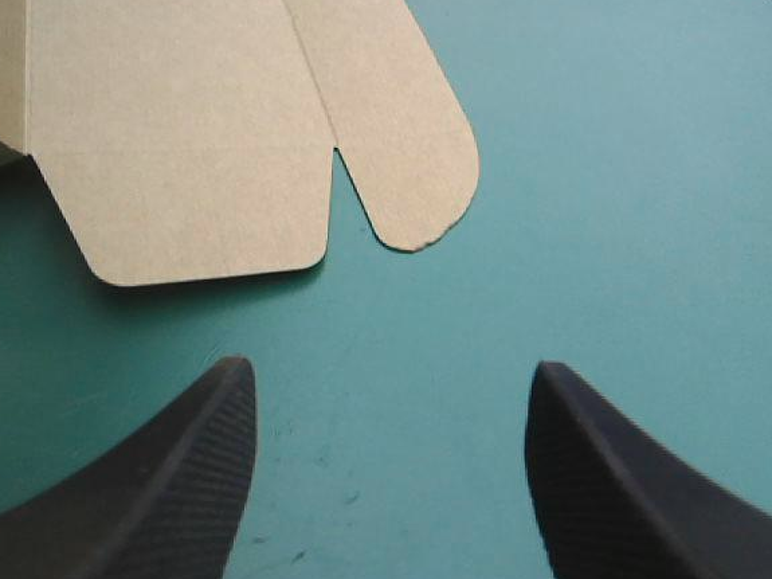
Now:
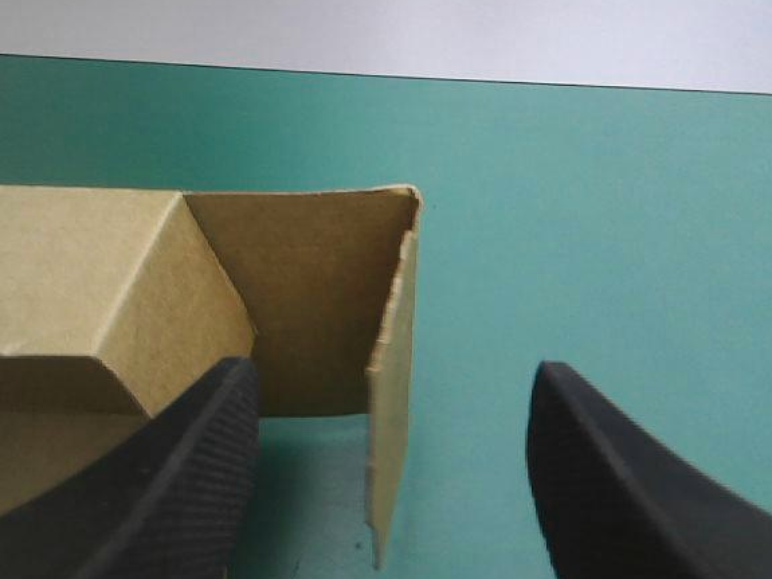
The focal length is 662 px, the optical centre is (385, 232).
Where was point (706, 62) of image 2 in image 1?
out of view
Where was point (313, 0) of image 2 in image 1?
out of view
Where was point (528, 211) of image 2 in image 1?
[530, 28]
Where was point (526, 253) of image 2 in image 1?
[527, 54]
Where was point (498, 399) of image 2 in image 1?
[495, 146]
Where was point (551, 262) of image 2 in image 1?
[548, 64]
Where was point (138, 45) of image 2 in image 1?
out of view
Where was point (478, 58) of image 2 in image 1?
out of view
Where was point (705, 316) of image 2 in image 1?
[683, 116]
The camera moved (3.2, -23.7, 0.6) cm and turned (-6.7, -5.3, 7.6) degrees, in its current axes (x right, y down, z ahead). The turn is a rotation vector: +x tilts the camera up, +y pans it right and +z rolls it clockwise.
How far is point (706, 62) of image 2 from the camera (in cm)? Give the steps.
Same point in image 1: out of view, so can't triangulate
Estimated depth ≈ 59.5 cm
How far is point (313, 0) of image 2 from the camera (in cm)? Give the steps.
Same point in image 1: out of view, so can't triangulate
Estimated depth ≈ 66.4 cm
